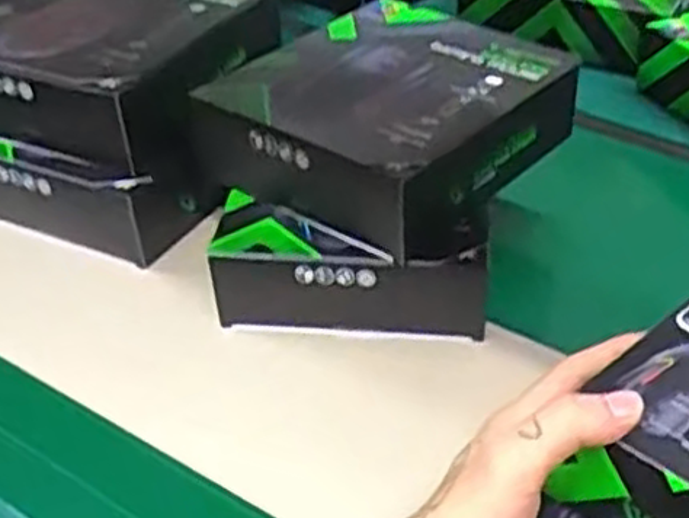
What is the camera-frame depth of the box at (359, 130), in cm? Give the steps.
Edge pixels: (191, 125), (573, 125)
True span across the view: about 23.5 cm
Apparent span = 573 - 191 = 382 px
Focal length: about 970 px
Distance = focal length * true span / apparent span = 970 * 23.5 / 382 = 59.7 cm
